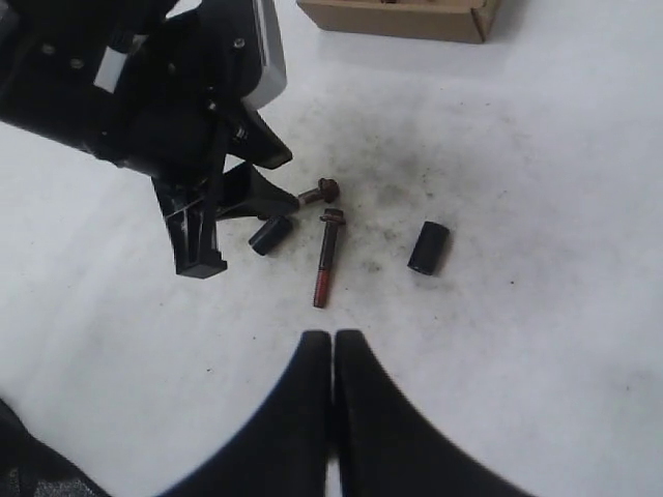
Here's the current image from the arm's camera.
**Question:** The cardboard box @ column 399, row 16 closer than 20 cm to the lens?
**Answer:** No

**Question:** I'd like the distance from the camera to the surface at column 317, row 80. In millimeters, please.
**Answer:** 437

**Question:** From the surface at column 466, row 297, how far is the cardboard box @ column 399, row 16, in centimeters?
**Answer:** 21.1

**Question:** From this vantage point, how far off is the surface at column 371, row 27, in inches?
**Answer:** 16.2

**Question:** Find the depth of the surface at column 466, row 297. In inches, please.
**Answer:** 13.1

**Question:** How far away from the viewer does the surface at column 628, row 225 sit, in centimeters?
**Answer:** 30.3

